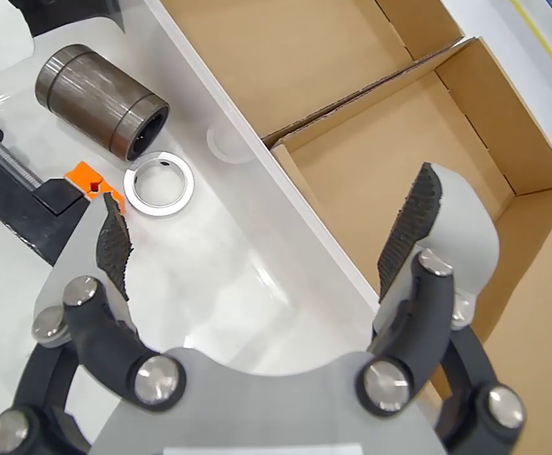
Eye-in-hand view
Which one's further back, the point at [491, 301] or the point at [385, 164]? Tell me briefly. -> The point at [385, 164] is the more distant one.
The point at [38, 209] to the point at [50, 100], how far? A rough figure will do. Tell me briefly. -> About 8cm, straight-line.
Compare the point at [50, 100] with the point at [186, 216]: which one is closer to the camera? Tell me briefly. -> The nearer one is the point at [50, 100].
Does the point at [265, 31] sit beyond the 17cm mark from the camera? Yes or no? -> yes
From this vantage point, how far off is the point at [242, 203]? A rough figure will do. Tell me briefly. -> That's 25cm.
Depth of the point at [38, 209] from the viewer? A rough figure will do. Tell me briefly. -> 16cm.
